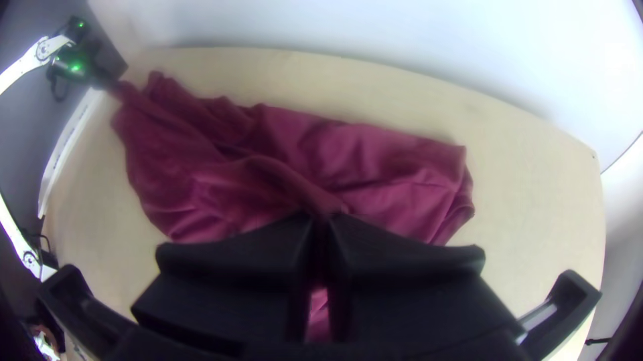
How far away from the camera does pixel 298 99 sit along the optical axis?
0.30 m

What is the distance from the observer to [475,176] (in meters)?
0.21

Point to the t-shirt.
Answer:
(221, 180)

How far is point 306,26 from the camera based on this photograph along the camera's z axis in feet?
1.36

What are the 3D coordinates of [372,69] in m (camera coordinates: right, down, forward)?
(0.073, -0.122, 0.313)

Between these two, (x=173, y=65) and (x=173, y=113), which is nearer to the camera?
(x=173, y=113)

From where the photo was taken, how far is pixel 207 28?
0.50m

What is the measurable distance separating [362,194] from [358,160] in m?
0.04

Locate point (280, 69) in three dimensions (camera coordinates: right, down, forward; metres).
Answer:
(-0.064, -0.130, 0.338)

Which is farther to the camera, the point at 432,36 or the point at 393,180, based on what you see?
the point at 432,36

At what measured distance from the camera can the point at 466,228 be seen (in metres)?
0.19

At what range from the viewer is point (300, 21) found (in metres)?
0.41

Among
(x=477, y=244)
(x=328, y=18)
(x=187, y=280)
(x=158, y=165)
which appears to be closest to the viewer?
(x=187, y=280)

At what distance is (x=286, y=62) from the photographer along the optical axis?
1.136 feet

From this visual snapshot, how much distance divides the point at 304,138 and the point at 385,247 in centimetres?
20.1

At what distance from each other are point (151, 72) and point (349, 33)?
0.48 meters

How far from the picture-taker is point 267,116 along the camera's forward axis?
257mm

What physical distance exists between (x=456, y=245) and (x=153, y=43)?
1.06m
